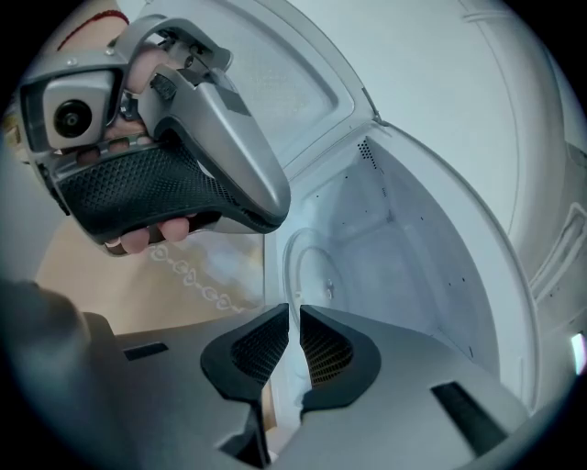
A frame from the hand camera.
Input: closest to cam between point (368,288) and the plate at (307,262)?
Output: The plate at (307,262)
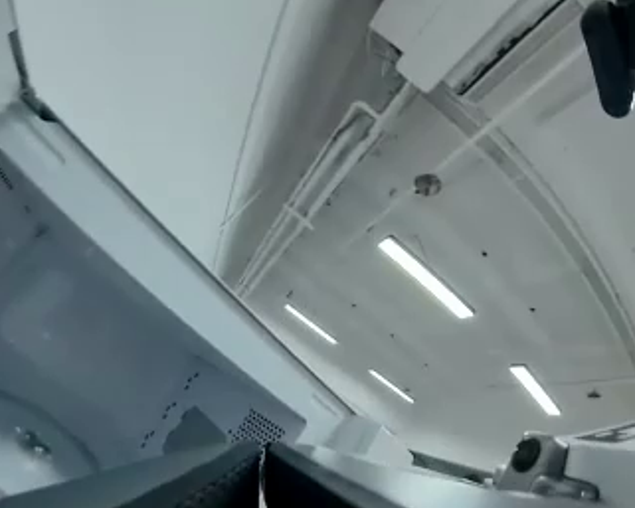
Input: closest to cam between point (157,198) and point (256,384)?
Output: Point (256,384)
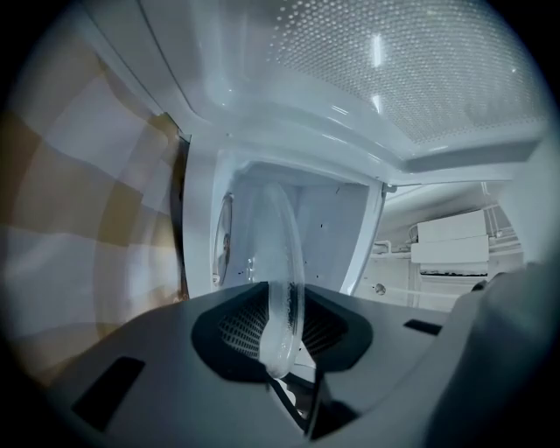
Input: closest to cam between point (340,217) and point (170,227)?
Output: Point (170,227)
